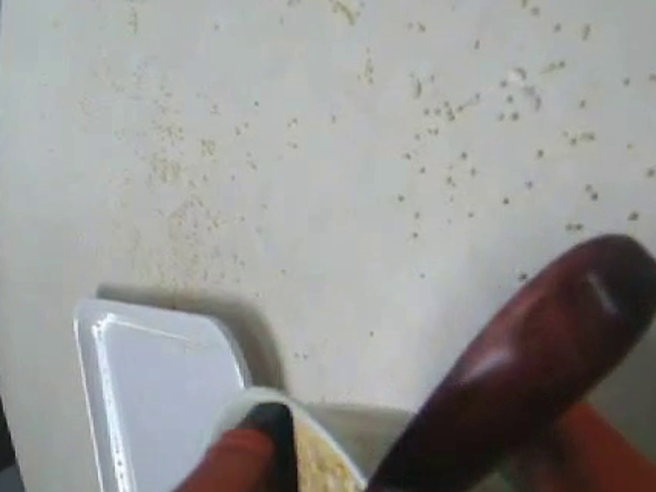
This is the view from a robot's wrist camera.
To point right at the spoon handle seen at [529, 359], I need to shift 13 mm right and 30 mm up.
